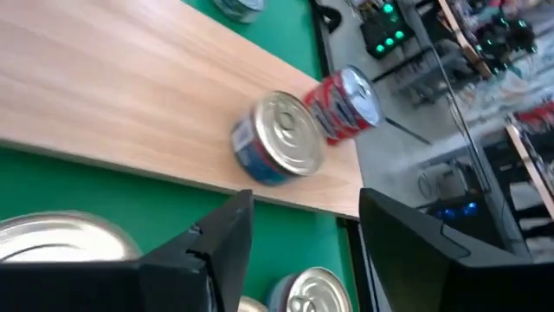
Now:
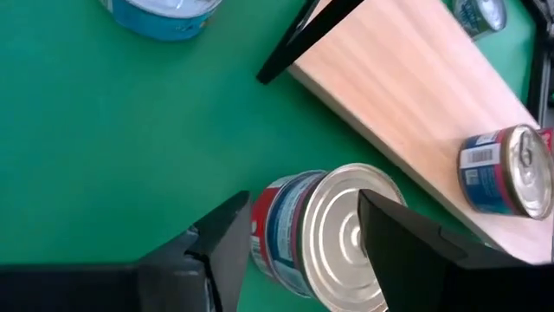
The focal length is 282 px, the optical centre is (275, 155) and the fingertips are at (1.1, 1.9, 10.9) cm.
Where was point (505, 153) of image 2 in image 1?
[255, 128]
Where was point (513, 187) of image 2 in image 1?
[274, 155]
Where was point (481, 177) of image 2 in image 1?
[250, 155]
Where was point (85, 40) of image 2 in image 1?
out of view
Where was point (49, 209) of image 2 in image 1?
out of view
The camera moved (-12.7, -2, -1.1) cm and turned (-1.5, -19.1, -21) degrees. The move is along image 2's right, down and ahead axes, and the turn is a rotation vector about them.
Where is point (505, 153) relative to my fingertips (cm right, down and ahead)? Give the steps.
Match in image 1: (255, 128)
Lens distortion: small
With the camera's turn undone = (255, 128) rotated by (1.5, 19.1, 21) degrees = (362, 132)
Disparity in x = 362 − 505 = -143 px
Pixels from centre = 362 − 275 = 87 px
Depth = (focal length × move right − pixels from centre × move ahead) / disparity = (282 × (-12.7) − 87 × (-1.1)) / (-143) = (-3581.4 − (-95.7)) / (-143) = -3485.7 / (-143) = 24.4 cm
Right of the camera ≈ 20.1 cm
Down from the camera ≈ -0.1 cm
From the fingertips = (right, down, depth) − fingertips = (20.1, -0.1, 24.4) − (1.1, 1.9, 10.9) = (19.0, -2.0, 13.5) cm
Between the fingers? no
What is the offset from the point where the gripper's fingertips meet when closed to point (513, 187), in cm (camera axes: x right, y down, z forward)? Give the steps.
Match in image 1: (274, 155)
Lens distortion: small
With the camera's turn undone = (274, 155) rotated by (1.5, 19.1, 21) degrees = (371, 165)
Disparity in x = 371 − 513 = -142 px
Pixels from centre = 371 − 275 = 96 px
Depth = (focal length × move right − pixels from centre × move ahead) / disparity = (282 × (-12.7) − 96 × (-1.1)) / (-142) = (-3581.4 − (-105.6)) / (-142) = -3475.8 / (-142) = 24.5 cm
Right of the camera ≈ 21.0 cm
Down from the camera ≈ 2.8 cm
From the fingertips = (right, down, depth) − fingertips = (21.0, 2.8, 24.5) − (1.1, 1.9, 10.9) = (19.9, 0.9, 13.6) cm
Between the fingers? no
